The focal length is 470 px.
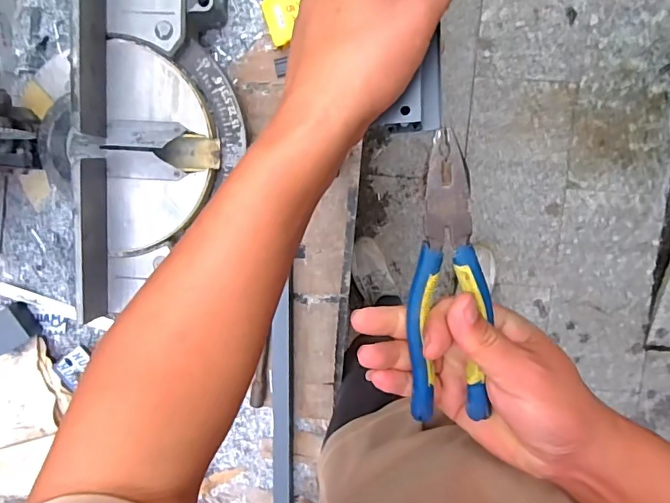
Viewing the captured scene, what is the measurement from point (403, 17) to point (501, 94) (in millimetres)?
1229

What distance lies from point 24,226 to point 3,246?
0.050 metres

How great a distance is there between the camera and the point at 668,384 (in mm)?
1436

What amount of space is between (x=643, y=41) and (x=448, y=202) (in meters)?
1.402

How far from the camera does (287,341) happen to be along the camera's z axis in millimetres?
719

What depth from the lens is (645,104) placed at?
1345 millimetres

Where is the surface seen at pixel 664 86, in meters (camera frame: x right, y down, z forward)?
(0.919, -0.463, 1.344)

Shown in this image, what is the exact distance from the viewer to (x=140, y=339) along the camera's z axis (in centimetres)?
25.6

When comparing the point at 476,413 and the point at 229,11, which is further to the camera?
the point at 229,11

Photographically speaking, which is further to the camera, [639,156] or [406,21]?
[639,156]

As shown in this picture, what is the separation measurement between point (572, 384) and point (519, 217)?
3.872 ft

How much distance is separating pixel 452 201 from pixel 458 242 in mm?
27

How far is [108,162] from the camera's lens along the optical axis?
25.83 inches

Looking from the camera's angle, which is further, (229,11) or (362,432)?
(229,11)

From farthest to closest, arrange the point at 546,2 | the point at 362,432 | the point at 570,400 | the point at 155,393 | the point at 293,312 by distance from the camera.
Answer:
the point at 546,2 > the point at 293,312 > the point at 362,432 > the point at 570,400 > the point at 155,393

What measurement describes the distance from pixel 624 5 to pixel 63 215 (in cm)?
150.7

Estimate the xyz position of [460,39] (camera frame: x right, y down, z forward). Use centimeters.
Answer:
(35.2, -60.0, 134.1)

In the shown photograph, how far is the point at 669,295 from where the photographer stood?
4.491ft

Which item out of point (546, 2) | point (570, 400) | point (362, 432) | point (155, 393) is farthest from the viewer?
point (546, 2)

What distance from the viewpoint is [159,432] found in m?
0.255

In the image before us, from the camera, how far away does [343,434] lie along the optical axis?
60.9 centimetres

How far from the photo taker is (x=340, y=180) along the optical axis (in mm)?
710

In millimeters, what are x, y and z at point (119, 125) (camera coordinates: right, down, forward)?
(-299, -175, 646)
